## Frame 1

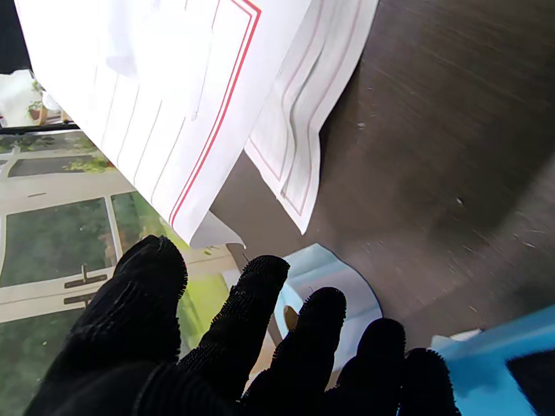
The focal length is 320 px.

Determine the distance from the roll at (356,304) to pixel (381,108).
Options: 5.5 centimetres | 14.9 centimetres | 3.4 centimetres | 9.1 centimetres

14.9 centimetres

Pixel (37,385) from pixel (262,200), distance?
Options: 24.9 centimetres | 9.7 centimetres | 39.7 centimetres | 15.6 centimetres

39.7 centimetres

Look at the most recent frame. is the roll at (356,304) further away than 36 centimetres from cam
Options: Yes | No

No

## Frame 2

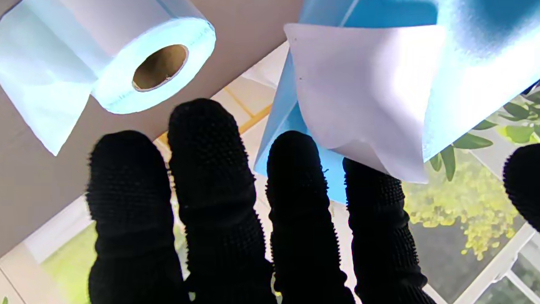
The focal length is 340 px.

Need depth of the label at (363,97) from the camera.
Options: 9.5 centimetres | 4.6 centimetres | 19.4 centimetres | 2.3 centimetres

9.5 centimetres

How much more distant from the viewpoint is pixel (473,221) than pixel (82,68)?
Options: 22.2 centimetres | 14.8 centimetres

22.2 centimetres

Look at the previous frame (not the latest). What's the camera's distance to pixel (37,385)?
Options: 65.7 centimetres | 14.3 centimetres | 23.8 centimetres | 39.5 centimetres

39.5 centimetres

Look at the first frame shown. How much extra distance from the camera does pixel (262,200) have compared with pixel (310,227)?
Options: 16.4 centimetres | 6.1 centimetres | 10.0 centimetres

10.0 centimetres

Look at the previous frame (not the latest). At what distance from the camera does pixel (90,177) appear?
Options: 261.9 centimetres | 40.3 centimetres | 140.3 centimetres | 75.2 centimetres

75.2 centimetres

